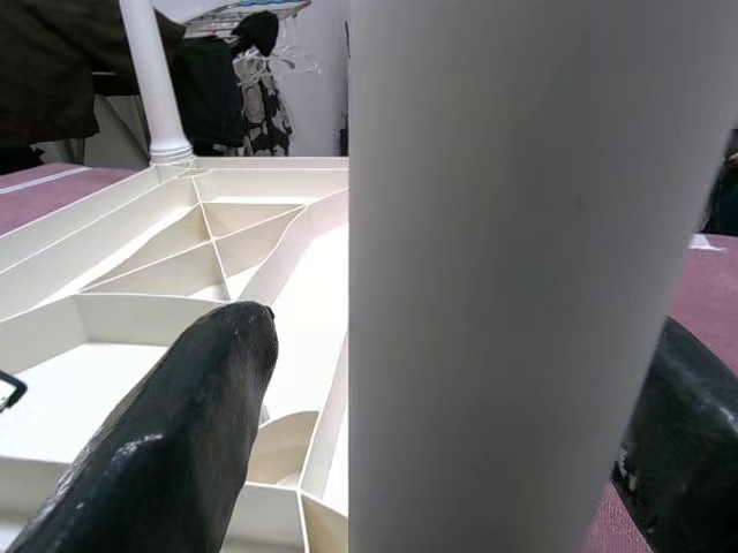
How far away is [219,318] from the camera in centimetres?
8.2

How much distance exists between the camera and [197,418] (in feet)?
0.205

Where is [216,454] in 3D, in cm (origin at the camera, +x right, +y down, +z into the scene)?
(-2.2, 2.7, 6.7)

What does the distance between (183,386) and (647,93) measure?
6.5 cm

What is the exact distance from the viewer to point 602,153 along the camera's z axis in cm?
4.7

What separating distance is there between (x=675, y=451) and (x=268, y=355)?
0.229 ft

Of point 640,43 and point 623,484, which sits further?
point 623,484

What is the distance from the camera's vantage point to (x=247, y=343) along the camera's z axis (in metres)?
0.082

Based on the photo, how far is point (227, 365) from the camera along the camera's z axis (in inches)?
2.84

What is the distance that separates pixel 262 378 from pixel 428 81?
0.206ft

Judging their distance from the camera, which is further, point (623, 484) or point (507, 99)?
point (623, 484)

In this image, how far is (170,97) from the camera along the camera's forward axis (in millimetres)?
555

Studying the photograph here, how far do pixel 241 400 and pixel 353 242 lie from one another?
0.034 meters

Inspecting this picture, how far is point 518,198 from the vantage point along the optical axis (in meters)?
0.049

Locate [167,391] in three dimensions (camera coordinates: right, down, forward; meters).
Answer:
(-0.028, 0.016, 0.063)

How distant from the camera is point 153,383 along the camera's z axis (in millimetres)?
65

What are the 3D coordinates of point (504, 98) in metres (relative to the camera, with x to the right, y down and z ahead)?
(0.014, -0.018, 0.047)

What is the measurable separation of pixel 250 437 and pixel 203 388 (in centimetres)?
2.2

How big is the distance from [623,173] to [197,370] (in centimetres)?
6.0

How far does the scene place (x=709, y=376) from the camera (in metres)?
0.066

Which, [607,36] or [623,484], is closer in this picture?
[607,36]
